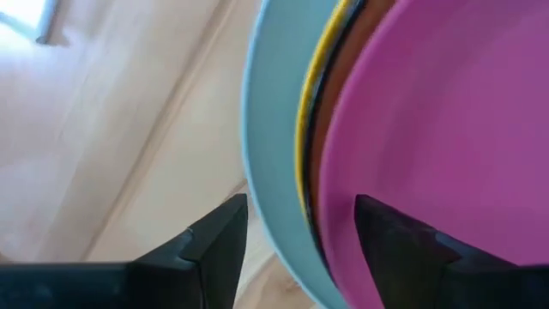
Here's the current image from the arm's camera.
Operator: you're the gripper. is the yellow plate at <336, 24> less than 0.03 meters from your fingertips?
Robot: No.
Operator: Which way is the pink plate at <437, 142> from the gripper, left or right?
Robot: From what I can see, right.
